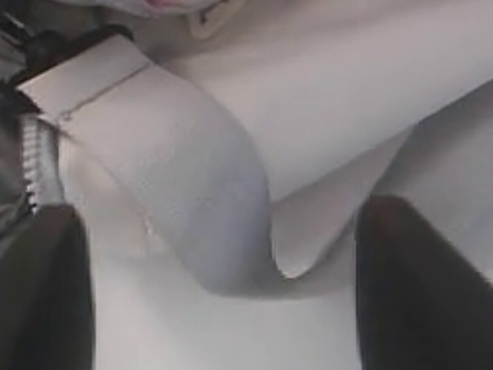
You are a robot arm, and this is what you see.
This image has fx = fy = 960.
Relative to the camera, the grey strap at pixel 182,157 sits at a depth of 26.0 cm.
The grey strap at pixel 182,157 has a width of 3.7 cm.
